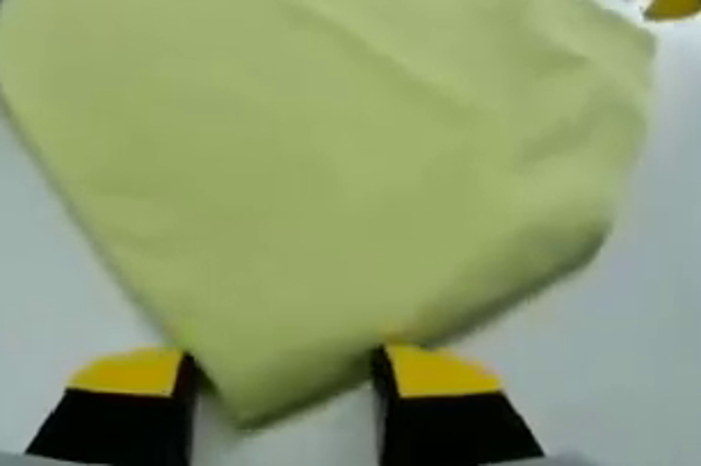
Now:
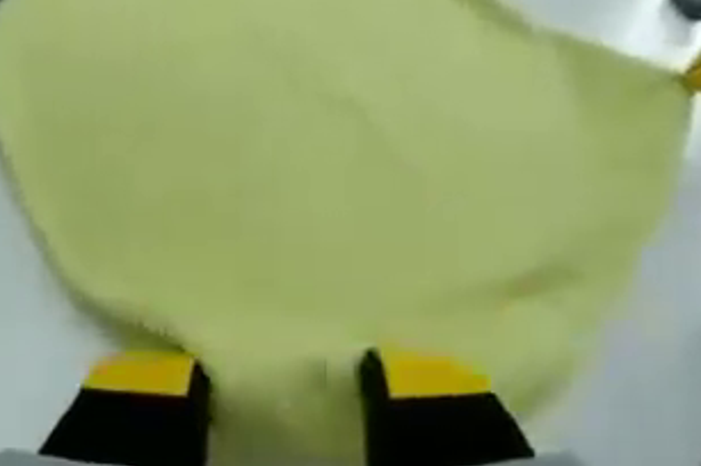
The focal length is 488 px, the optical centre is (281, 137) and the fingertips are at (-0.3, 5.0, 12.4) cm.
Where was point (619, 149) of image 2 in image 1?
[617, 57]
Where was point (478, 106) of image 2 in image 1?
[462, 21]
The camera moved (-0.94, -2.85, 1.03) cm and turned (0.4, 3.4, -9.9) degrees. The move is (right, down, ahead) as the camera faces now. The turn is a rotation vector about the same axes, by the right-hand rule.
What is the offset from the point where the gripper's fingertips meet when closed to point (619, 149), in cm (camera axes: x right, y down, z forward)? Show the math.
Same point in image 1: (617, 57)
Lens distortion: too large to triangulate
Estimated depth ≈ 25.5 cm
Right of the camera ≈ 21.4 cm
Down from the camera ≈ 0.7 cm
From the fingertips = (right, down, depth) - fingertips = (21.4, 0.7, 25.5) - (-0.3, 5.0, 12.4) = (21.7, -4.3, 13.1) cm
If I closed now, would that point be between the fingertips? no
